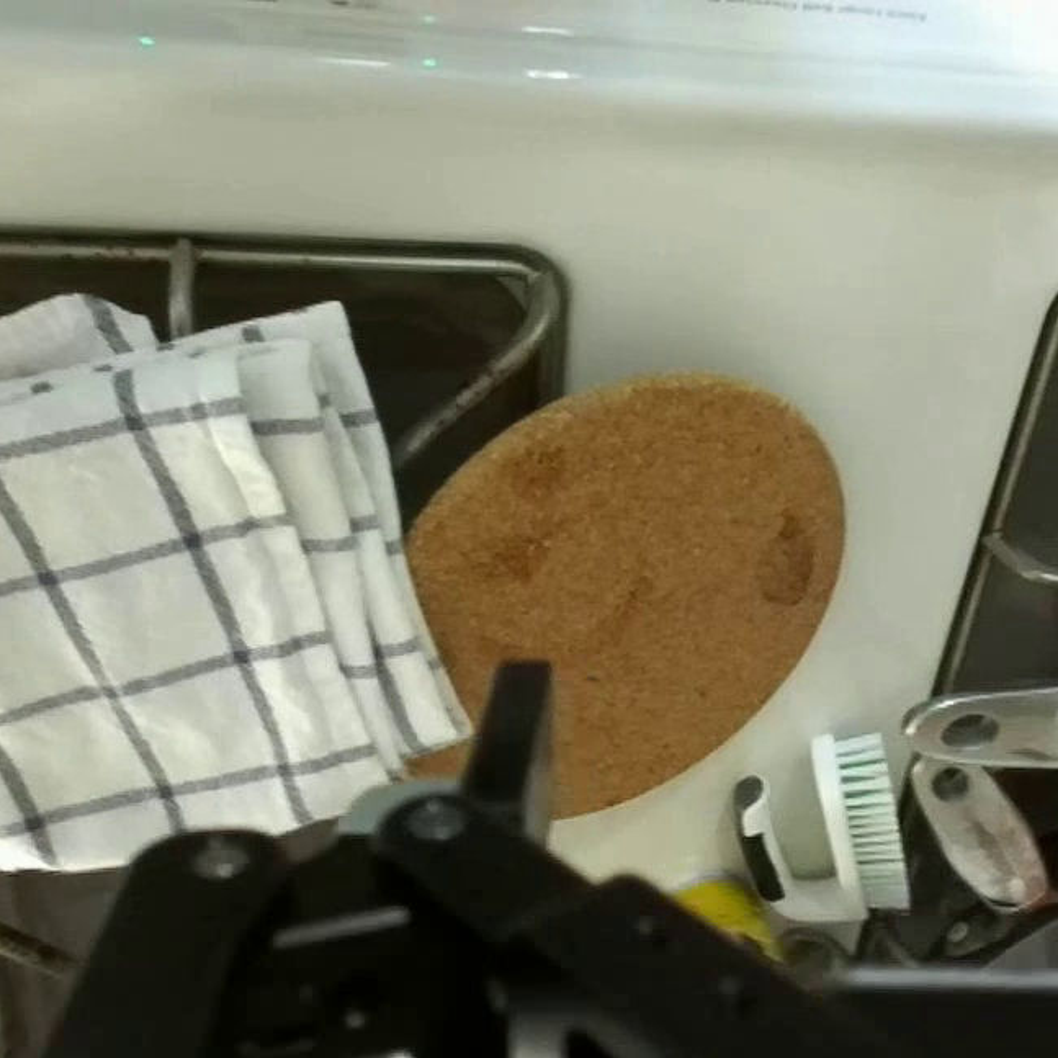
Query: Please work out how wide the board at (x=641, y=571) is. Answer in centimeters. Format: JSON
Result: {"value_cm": 13.7}
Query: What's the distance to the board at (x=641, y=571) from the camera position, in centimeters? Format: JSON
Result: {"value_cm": 36.9}
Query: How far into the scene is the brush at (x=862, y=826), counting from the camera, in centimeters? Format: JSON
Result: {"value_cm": 51.0}
